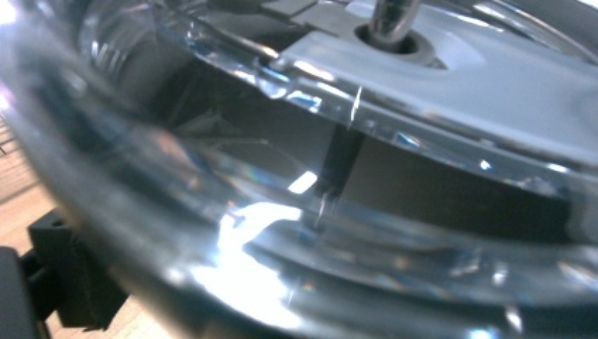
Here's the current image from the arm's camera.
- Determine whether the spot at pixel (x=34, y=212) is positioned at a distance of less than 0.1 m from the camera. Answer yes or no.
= No
